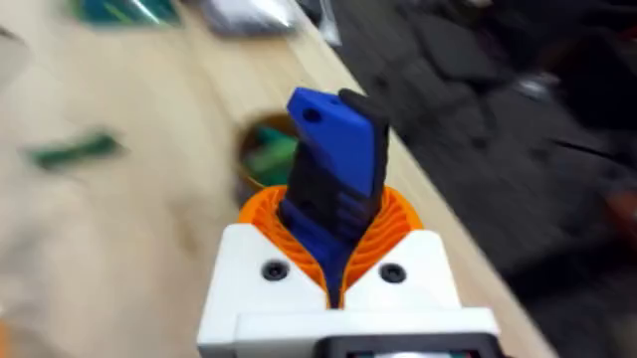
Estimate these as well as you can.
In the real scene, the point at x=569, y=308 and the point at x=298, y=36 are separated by 1.741 meters, point to point.
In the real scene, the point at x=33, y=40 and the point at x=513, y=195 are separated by 2.146 meters, point to point.
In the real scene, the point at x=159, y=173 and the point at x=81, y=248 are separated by 0.131 meters, point to point.
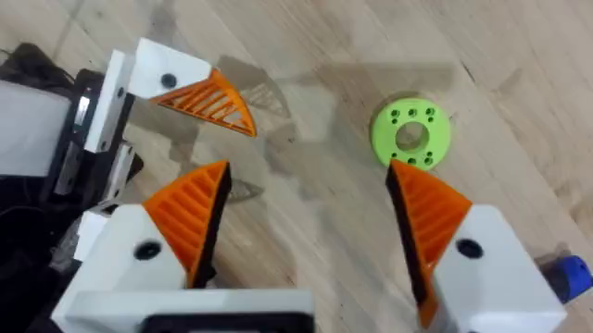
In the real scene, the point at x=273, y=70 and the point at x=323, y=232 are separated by 0.216 meters, point to point.
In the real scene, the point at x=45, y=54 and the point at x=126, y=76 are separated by 0.282 meters, point to point.
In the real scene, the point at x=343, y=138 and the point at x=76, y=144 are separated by 0.275 meters, point to point.
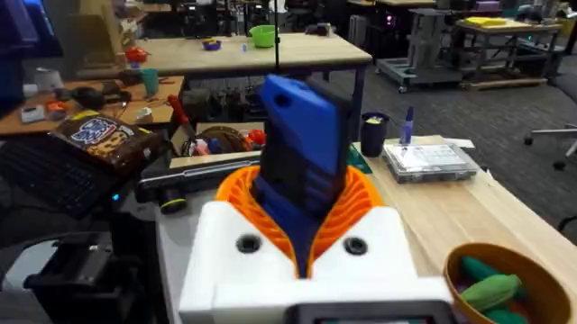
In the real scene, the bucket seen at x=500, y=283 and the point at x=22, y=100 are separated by 2.168 meters, point to point.
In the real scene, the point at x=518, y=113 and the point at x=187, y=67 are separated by 3.840 meters, point to point.
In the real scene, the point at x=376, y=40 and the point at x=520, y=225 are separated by 5.572 meters, point to point.
